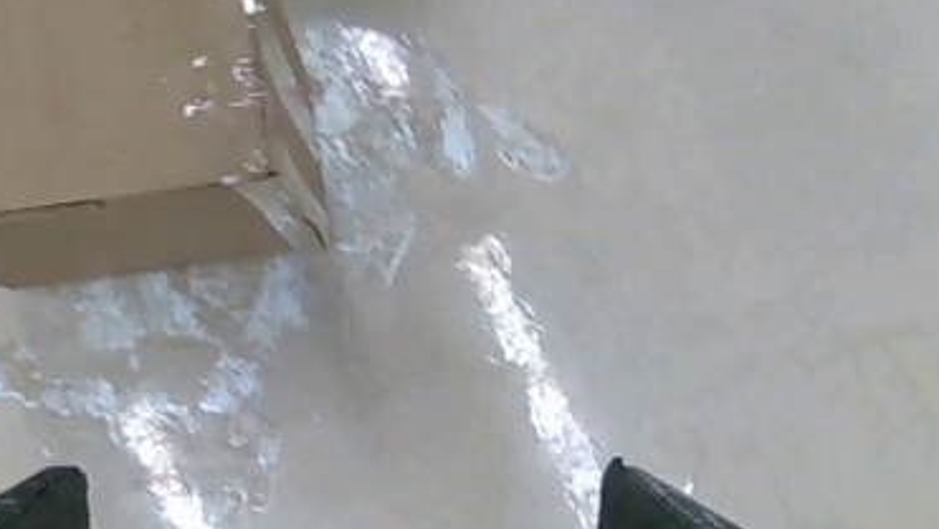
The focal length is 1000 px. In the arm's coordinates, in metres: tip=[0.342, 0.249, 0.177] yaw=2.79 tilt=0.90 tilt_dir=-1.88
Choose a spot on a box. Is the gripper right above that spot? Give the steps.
Box: at (11, 74)
Where the gripper would land: (375, 436)
Error right in the picture ≈ -0.069 m
Error up in the picture ≈ 0.078 m
Picture right, in the arm's axes = (cos(yaw), sin(yaw)) = (cos(2.79), sin(2.79)) = (-0.939, 0.344)
Picture up, in the arm's axes = (-sin(yaw), cos(yaw)) = (-0.344, -0.939)
Move = error right × picture right + error up × picture up = -0.069 × (-0.939, 0.344) + 0.078 × (-0.344, -0.939) = (0.038, -0.097) m
Target = tip + move = (0.342, 0.249) + (0.038, -0.097) = (0.380, 0.152) m
Distance to move = √(0.038² + (-0.097)²) = 0.104 m
Lined up (within 0.02 m)? 0.104 ≥ 0.02, so no
